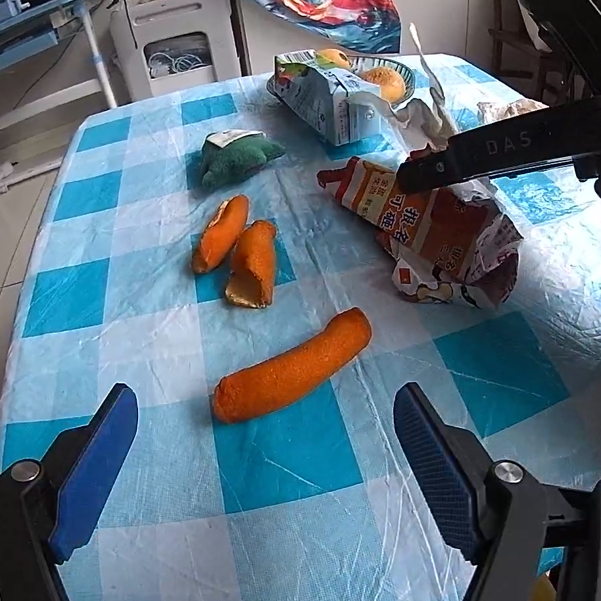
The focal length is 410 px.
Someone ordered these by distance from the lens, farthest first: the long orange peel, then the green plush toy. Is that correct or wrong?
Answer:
wrong
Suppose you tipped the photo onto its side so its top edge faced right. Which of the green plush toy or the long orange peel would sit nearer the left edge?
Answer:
the long orange peel
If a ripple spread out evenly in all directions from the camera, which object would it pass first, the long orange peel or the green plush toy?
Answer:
the long orange peel
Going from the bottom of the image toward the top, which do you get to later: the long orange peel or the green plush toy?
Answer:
the green plush toy
